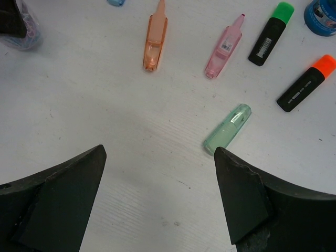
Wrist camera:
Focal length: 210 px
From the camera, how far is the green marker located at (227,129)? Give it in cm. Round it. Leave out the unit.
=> 27
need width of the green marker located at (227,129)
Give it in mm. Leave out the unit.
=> 24
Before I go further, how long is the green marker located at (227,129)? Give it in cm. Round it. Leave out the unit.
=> 9
